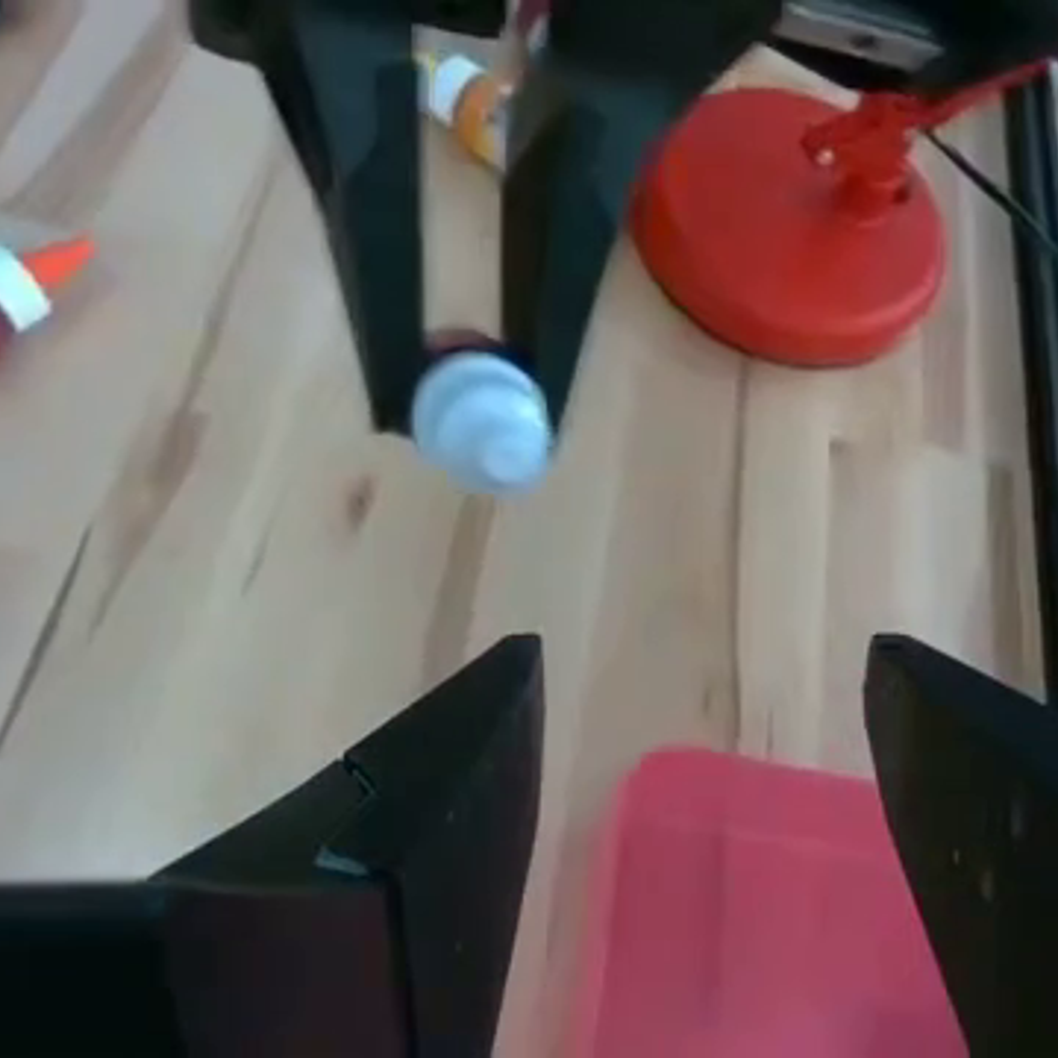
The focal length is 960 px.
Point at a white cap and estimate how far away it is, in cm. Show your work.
Location: (480, 412)
Edge pixels: (412, 423), (551, 423)
Size in the image = 551 - 412 = 139 px
Real size ≈ 1.9 cm
Distance = focal length × real size / size in the image = 960 × 1.9 / 139 = 13.1 cm
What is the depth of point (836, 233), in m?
0.424
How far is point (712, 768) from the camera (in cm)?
33.7
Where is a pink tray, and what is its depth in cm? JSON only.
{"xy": [753, 956], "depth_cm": 31.3}
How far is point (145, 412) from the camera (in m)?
0.341
